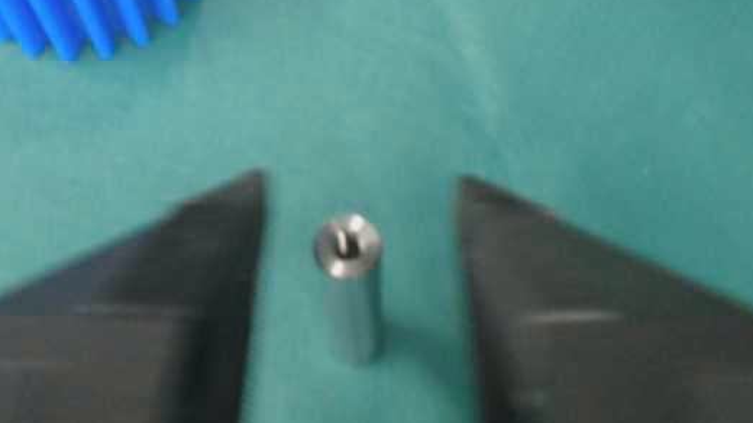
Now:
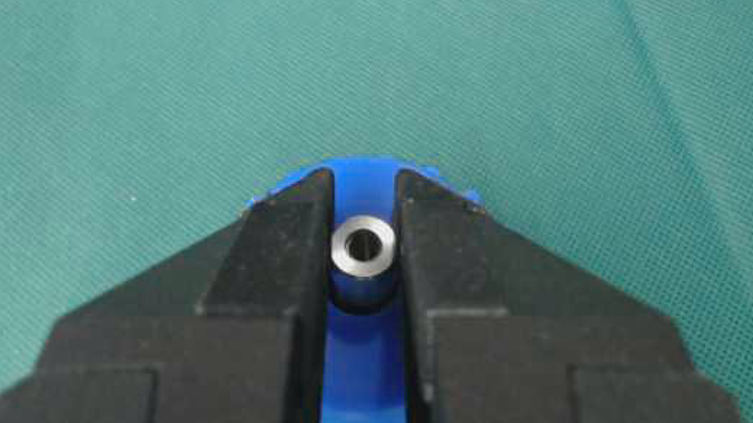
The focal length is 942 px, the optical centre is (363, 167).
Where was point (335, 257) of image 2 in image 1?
moved
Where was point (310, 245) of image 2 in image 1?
on the gripper
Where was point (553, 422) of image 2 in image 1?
on the gripper
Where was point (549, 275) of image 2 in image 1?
on the gripper
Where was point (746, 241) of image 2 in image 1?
out of view
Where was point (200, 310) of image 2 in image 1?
on the gripper
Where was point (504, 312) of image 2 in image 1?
on the gripper
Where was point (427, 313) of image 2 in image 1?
on the gripper
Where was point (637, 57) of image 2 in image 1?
out of view
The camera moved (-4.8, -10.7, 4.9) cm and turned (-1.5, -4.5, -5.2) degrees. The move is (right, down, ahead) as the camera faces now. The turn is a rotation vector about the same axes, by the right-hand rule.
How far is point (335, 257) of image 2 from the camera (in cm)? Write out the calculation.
In image 1: it moved, so can't triangulate
Depth ≈ 13.7 cm
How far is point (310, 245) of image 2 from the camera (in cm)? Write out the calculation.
In image 1: it moves with the camera, so can't triangulate
Depth ≈ 11.8 cm
